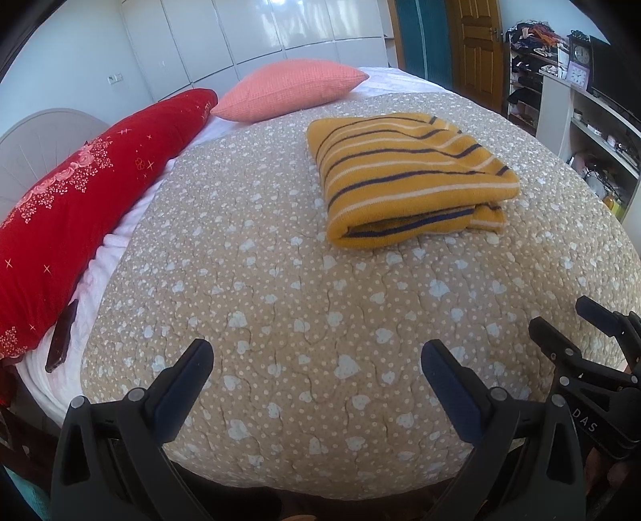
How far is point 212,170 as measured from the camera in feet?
1.468

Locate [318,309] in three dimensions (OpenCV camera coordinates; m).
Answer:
(0.001, 0.033, 0.197)

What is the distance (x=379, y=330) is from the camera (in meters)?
0.175

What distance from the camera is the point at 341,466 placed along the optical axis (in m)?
0.129

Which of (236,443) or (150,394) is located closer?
(150,394)

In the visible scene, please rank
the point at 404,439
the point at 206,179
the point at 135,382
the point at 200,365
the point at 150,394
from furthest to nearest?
the point at 206,179
the point at 135,382
the point at 404,439
the point at 200,365
the point at 150,394

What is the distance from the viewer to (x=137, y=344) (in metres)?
0.205

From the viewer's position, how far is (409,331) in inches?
6.69

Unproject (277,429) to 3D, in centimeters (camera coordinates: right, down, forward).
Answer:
(-2.9, 11.4, 14.7)

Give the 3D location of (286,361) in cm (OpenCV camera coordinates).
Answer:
(-2.3, 6.9, 17.4)

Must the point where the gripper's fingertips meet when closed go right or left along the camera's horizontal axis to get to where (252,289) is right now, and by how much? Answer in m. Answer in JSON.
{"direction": "left", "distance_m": 0.061}

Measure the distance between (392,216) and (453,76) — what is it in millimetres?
3513

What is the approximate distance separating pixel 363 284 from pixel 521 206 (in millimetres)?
226

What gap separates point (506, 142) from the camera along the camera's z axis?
1.020 ft

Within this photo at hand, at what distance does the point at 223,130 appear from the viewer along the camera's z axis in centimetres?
67.2

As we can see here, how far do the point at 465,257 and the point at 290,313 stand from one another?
164mm

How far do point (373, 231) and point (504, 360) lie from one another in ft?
0.506

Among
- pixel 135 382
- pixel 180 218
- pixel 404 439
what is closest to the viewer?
pixel 404 439

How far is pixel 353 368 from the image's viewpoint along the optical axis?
0.533 feet

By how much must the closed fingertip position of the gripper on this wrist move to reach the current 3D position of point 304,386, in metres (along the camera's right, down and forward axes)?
(-0.009, 0.050, 0.031)

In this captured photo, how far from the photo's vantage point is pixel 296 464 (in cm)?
13.4

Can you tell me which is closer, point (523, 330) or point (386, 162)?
point (523, 330)

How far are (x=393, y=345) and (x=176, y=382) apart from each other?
143mm

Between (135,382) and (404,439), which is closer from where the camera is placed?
(404,439)

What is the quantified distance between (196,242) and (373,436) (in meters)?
0.295

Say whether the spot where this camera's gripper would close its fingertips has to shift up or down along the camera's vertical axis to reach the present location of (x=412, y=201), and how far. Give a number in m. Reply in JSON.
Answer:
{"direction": "up", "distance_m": 0.089}

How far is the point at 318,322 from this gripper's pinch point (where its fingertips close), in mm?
59
